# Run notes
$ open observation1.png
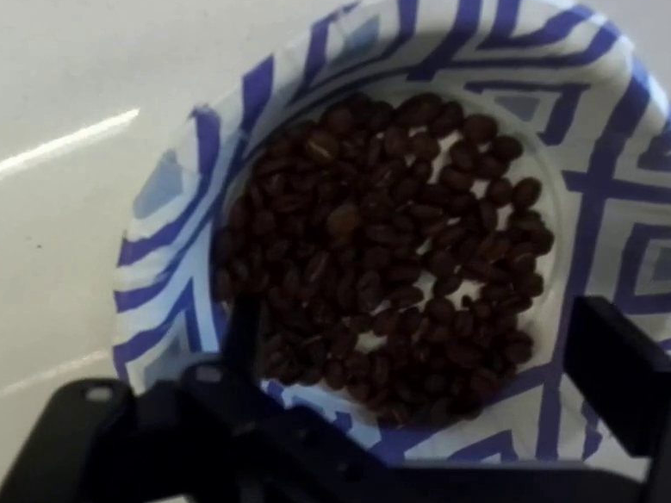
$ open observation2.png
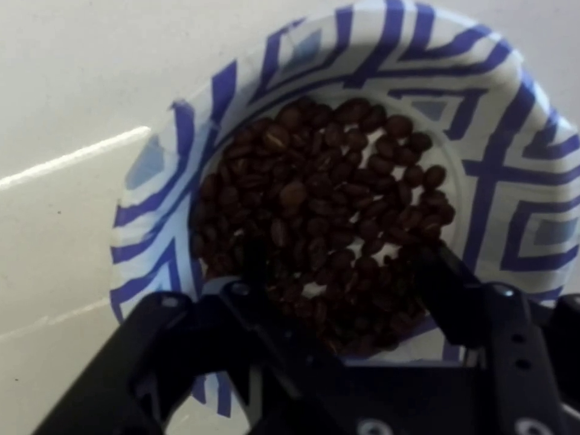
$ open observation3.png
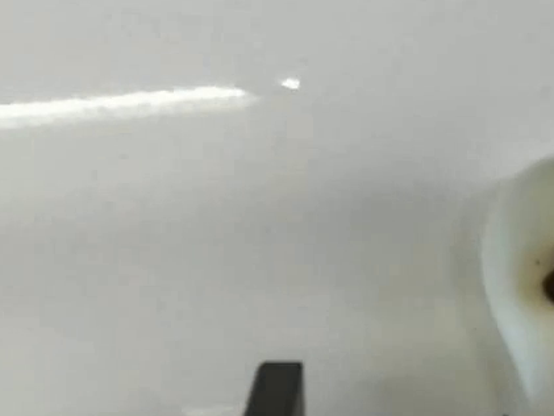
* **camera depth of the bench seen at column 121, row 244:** 203mm
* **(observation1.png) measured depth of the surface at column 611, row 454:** 245mm
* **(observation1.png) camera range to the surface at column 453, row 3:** 127mm
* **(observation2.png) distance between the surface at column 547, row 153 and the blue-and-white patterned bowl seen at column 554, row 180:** 10mm
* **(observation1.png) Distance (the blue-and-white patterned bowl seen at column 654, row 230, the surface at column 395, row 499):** 121mm
